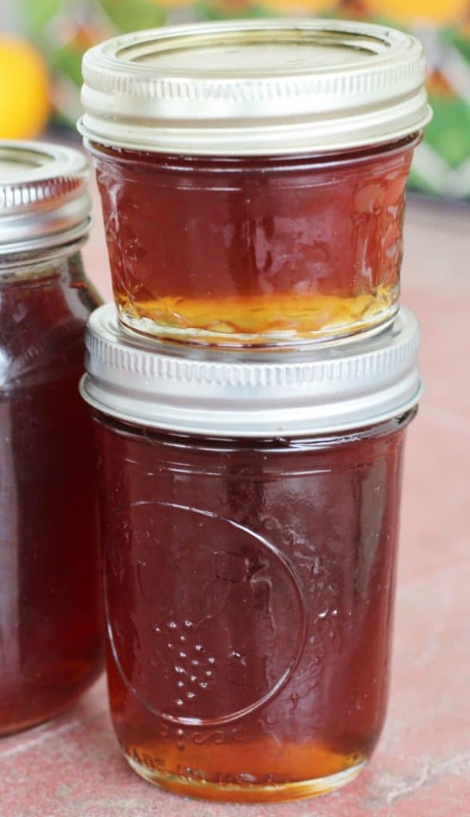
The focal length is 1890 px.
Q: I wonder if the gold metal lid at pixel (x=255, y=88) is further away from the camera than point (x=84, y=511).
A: no
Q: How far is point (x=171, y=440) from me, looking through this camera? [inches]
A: About 15.6 in from the camera.
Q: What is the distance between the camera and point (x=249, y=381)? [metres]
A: Around 0.389 m.
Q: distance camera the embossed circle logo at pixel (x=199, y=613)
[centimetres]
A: I'd estimate 40.5 cm.
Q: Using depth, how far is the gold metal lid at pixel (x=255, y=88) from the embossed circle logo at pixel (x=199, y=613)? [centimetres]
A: 11.3 cm or so.
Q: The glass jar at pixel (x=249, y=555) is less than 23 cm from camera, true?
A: no
